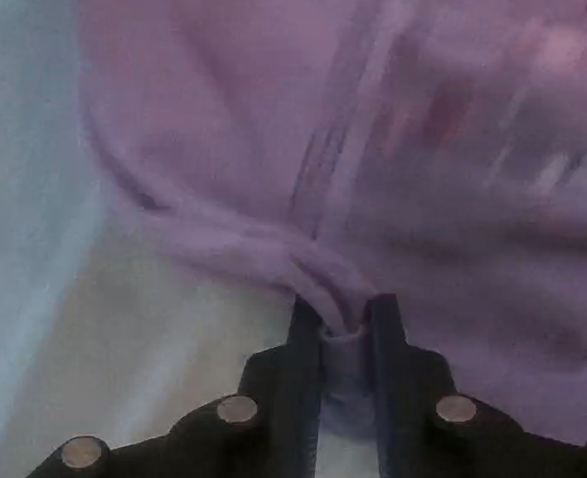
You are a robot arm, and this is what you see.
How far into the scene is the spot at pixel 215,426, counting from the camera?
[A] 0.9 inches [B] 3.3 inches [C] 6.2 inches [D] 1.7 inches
B
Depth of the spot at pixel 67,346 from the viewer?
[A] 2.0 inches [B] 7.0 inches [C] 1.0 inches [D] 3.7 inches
B
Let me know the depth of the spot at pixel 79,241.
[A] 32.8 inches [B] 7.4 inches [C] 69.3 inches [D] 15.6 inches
B
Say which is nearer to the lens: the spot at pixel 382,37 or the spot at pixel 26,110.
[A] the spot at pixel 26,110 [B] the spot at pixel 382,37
B
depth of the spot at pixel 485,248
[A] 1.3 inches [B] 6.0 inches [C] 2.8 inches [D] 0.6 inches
B
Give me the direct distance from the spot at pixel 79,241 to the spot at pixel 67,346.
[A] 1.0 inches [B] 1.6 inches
B
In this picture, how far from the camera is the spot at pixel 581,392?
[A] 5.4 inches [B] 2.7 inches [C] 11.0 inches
A
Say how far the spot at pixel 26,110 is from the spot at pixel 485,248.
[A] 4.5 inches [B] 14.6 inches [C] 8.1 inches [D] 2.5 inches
C
